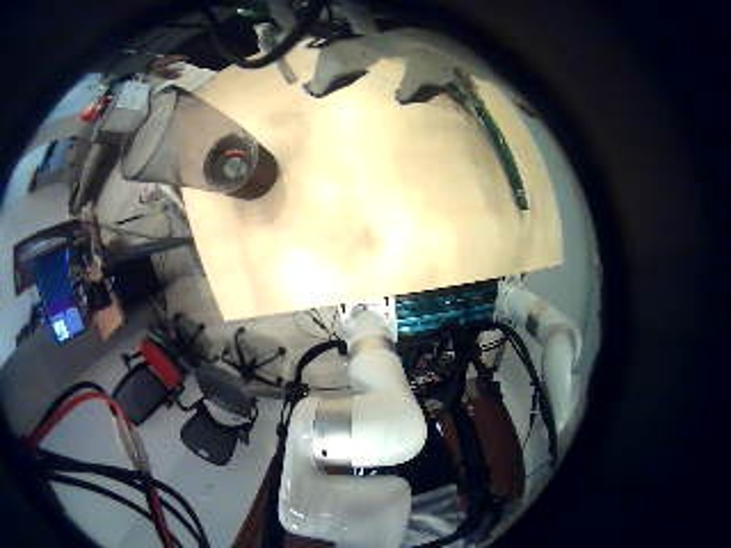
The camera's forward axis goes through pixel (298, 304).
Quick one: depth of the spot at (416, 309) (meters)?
From where the picture was taken, the spot at (416, 309) is about 0.378 metres away.

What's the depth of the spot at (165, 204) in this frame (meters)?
Relative to the camera, the spot at (165, 204) sits at a depth of 1.079 metres.

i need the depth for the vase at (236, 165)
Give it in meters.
The z-distance from the camera to the vase at (236, 165) is 0.188 metres.

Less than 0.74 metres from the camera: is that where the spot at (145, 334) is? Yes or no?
No

